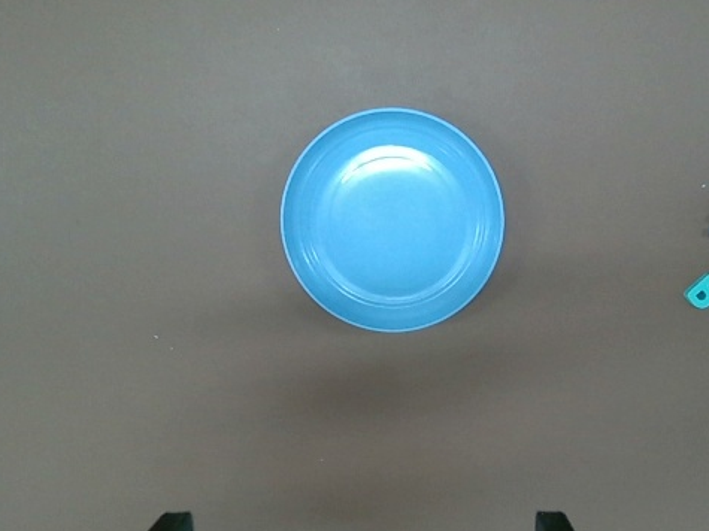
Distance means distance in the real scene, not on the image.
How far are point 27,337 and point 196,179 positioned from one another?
8.95 inches

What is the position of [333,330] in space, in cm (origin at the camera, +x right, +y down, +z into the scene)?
(-1.9, 6.3, 55.8)

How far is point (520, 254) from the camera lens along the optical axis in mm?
537

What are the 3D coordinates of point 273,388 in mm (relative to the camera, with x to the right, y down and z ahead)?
(-78, 122, 571)

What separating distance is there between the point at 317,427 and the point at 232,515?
0.135m

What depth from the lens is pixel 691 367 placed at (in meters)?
0.546

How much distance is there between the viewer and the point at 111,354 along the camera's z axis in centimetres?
57.3

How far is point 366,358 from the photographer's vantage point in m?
0.561

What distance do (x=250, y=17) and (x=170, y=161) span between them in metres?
0.144

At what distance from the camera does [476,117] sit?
20.50 inches

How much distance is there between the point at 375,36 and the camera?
20.29 inches

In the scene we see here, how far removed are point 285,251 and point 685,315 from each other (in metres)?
0.390

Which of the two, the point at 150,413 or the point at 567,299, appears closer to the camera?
the point at 567,299

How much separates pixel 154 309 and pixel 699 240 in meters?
0.523

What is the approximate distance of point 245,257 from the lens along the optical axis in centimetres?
55.2

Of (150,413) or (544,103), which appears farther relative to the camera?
(150,413)

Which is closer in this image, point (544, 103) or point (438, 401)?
point (544, 103)

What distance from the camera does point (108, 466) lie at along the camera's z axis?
1.944 ft

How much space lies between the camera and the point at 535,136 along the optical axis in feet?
1.707

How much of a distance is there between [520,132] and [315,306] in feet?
0.814

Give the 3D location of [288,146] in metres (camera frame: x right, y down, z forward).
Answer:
(-0.058, -0.106, 0.534)
